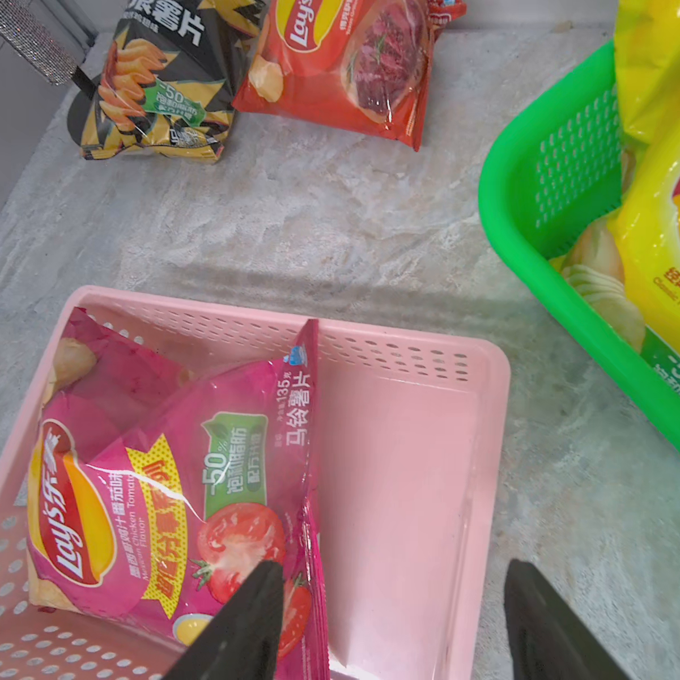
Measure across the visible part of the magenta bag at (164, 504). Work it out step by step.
Actual size ≈ 18.3 cm
Edge pixels: (28, 509), (316, 499)
Size in the image = √((316 - 28)² + (509 - 499)²) = 288 px
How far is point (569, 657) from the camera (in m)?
0.06
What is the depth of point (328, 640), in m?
0.27
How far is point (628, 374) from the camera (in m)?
0.19
